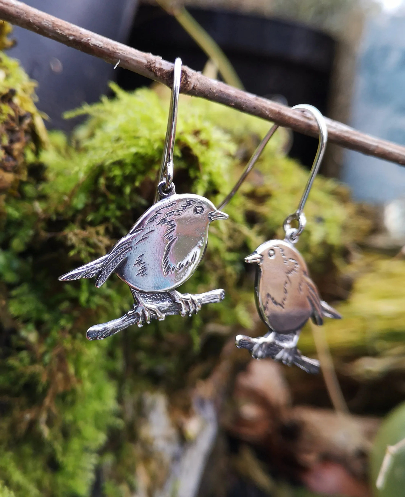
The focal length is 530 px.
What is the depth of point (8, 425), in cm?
7.5
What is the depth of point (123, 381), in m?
0.096
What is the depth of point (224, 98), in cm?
6.4
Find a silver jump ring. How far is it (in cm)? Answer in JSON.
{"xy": [294, 231], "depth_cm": 7.5}
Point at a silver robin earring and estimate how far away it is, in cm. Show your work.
Pixel: (158, 247)
Endpoints: (138, 325), (180, 60)
Apparent size = sqrt((180 - 138)**2 + (325 - 60)**2) = 268 px
Actual size ~ 3.3 cm
Distance from the camera = focal length * actual size / apparent size = 530 * 3.3 / 268 = 6.5 cm
